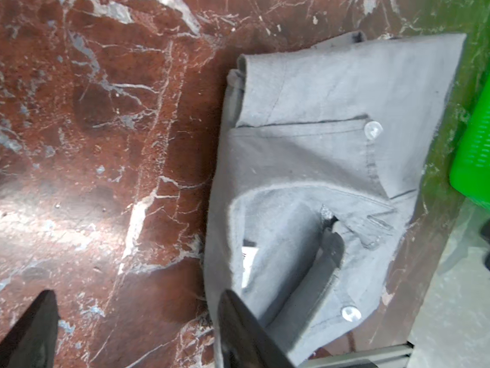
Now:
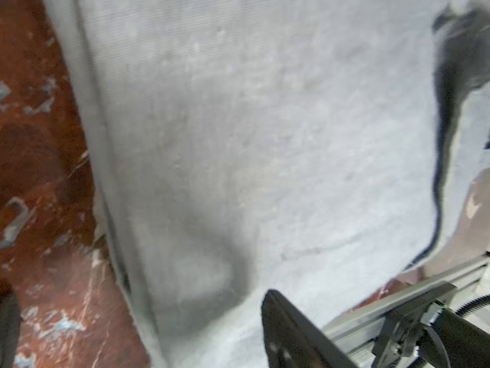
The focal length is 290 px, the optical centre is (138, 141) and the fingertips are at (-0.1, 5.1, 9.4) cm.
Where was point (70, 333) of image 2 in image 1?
[96, 317]
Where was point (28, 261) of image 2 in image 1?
[88, 262]
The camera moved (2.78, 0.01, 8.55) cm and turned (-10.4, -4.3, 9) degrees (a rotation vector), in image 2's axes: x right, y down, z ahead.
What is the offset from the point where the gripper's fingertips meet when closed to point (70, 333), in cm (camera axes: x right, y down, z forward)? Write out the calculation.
Match in image 1: (96, 317)
Lens distortion: small
With the camera's turn undone = (96, 317) rotated by (10.4, 4.3, -9) degrees = (142, 253)
Parallax in y = 253 - 333 = -80 px
Pixels from centre = 253 - 141 = 112 px
Depth = (focal length · move down - pixels from centre · move ahead) / parallax = (290 · 0.01 - 112 · 8.55) / (-80) = (2.9 - 957.6) / (-80) = -954.7 / (-80) = 11.9 cm
Right of the camera ≈ -2.8 cm
Down from the camera ≈ 7.4 cm
From the fingertips = (right, down, depth) - fingertips = (-2.8, 7.4, 11.9) - (-0.1, 5.1, 9.4) = (-2.7, 2.3, 2.5) cm
Would closing now pinch that exact spot? no
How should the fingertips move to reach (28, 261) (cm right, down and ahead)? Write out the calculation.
Match in image 1: (88, 262)
Lens distortion: small
With the camera's turn undone = (88, 262) rotated by (10.4, 4.3, -9) degrees = (127, 208)
Parallax in x = 127 - 28 = 99 px
Pixels from centre = 127 - 138 = -11 px
Depth = (focal length · move right - pixels from centre · move ahead) / parallax = (290 · 2.78 - (-11) · 8.55) / 99 = (806.2 - (-94.05)) / 99 = 900.25 / 99 = 9.1 cm
Right of the camera ≈ -3.5 cm
Down from the camera ≈ 3.5 cm
From the fingertips = (right, down, depth) - fingertips = (-3.5, 3.5, 9.1) - (-0.1, 5.1, 9.4) = (-3.4, -1.6, -0.3) cm
Would closing now pinch that exact spot? maybe
